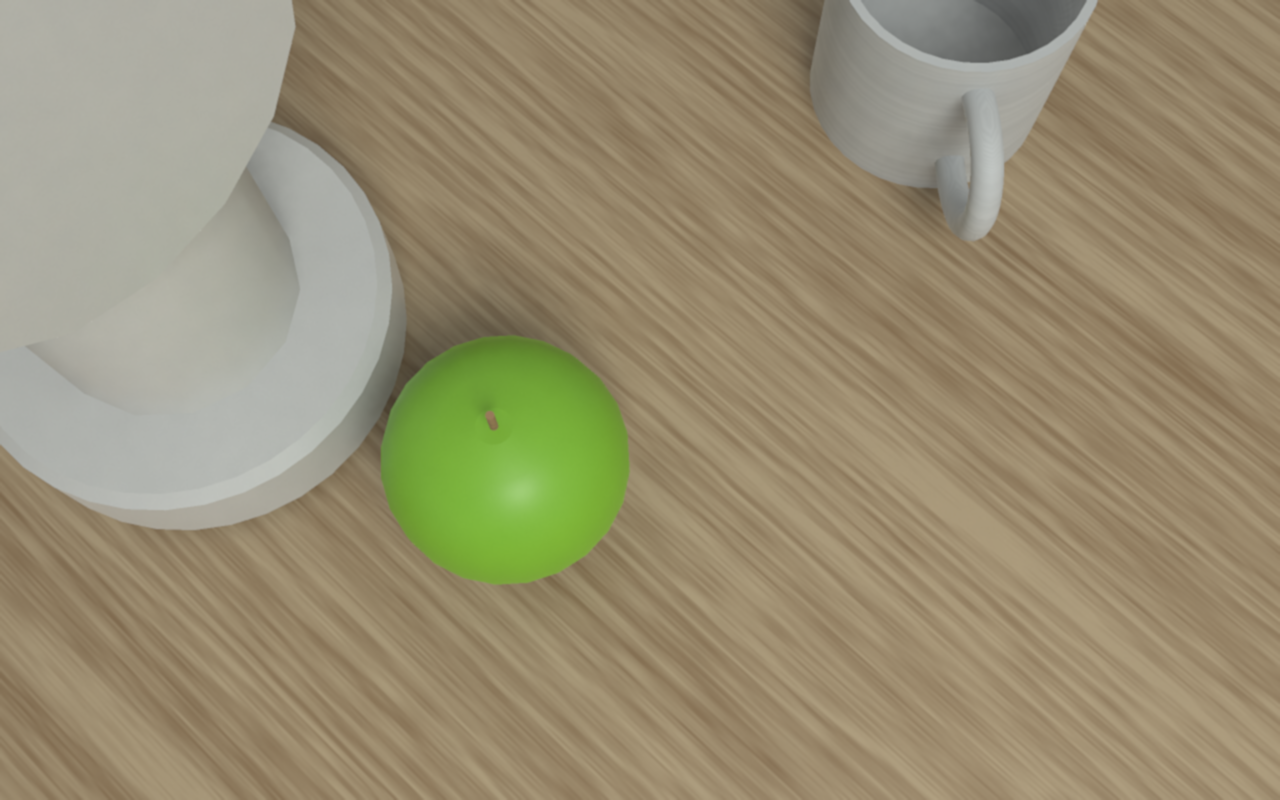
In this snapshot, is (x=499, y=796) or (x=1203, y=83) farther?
(x=1203, y=83)

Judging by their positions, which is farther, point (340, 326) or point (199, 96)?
point (340, 326)

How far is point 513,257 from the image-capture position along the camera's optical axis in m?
0.473

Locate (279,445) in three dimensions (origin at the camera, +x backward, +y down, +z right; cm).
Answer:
(-41.6, 1.4, -10.9)

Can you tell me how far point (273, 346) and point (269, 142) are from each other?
7.3 cm

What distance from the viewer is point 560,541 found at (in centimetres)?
39.1

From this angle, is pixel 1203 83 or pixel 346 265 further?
pixel 1203 83

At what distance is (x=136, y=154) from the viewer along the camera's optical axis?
27.8 cm

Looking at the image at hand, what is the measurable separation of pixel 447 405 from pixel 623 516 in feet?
0.275

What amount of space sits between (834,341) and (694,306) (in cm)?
4.8

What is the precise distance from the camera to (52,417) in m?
0.419

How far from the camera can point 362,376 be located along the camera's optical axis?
0.425 meters

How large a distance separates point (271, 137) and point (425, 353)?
0.086 metres

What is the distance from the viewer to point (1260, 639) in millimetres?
430

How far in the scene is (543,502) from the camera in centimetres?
38.2

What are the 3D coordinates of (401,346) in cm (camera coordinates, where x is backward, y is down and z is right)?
(-45.4, -1.8, -7.8)

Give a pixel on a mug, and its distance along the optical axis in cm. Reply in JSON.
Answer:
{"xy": [935, 99], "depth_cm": 42.5}

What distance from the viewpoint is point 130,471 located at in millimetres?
414
